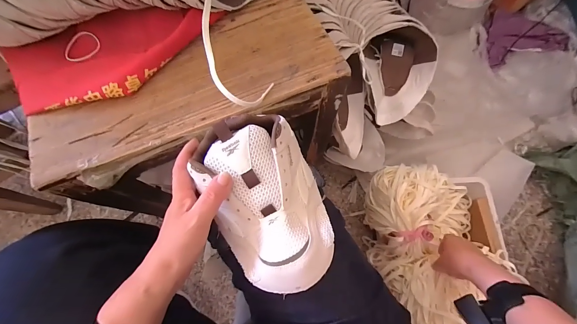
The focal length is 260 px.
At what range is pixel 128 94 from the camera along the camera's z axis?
1.138ft

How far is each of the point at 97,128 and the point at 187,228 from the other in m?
0.192

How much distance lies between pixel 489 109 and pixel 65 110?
1044mm

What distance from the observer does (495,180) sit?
0.762 meters

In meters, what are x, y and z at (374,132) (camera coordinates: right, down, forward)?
(0.243, -0.083, 0.744)

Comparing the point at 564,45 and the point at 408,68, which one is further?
the point at 564,45

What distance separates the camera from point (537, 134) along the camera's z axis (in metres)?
0.814

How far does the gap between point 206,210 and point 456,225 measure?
2.088 ft

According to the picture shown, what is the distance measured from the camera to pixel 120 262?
37.8 centimetres

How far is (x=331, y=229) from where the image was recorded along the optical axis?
0.311 m

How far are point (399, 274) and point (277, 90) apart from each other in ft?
1.535

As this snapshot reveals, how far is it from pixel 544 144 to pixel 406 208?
24.17 inches

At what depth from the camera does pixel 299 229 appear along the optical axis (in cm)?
29.3

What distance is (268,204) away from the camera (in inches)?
11.78

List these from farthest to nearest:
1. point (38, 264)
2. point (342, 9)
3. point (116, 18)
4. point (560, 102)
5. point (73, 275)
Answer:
point (560, 102)
point (342, 9)
point (116, 18)
point (73, 275)
point (38, 264)

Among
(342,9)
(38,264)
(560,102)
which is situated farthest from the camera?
(560,102)

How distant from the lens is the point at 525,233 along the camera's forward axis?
74.9 centimetres

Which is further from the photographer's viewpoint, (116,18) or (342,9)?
(342,9)

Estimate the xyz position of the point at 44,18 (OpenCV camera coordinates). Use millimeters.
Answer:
(-311, -183, 336)

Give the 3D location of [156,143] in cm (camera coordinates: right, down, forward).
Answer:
(-16.8, -2.3, 33.5)

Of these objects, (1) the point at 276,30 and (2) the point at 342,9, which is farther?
(2) the point at 342,9

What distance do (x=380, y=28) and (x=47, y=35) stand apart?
1.860 ft

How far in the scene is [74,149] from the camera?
328 mm
